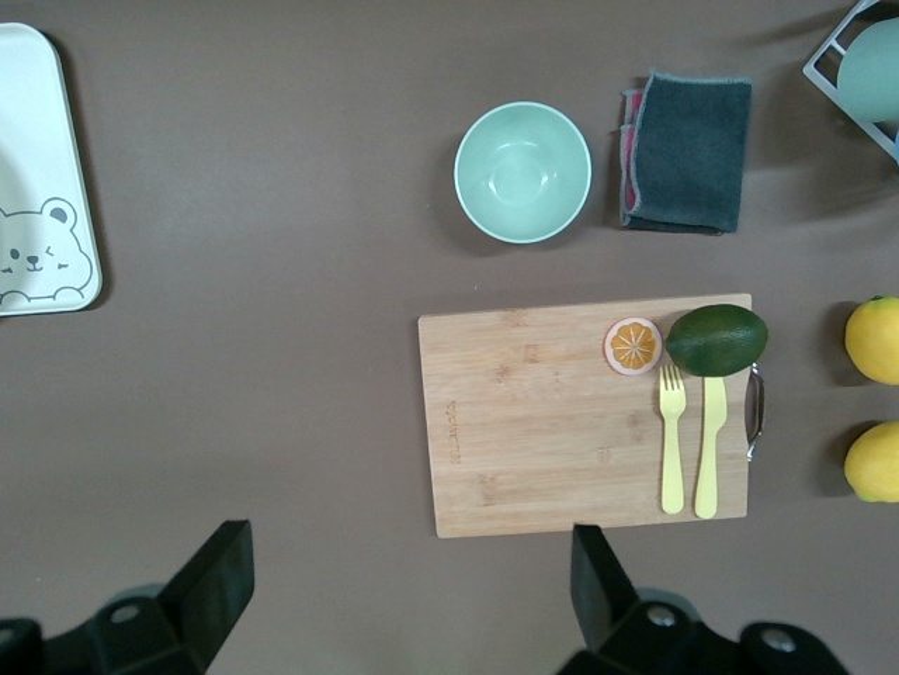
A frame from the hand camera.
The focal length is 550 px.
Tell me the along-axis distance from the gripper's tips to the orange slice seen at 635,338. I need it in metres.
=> Roughly 0.370 metres.
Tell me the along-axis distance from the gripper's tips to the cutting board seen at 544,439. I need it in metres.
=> Roughly 0.383 metres.
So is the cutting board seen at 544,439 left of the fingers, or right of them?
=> Right.
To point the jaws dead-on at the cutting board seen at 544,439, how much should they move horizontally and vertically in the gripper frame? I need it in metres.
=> 0.107 metres right; 0.087 metres down.
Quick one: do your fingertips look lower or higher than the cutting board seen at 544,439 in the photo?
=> Lower.
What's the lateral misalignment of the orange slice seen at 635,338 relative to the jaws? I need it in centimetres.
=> 19.3 centimetres right.
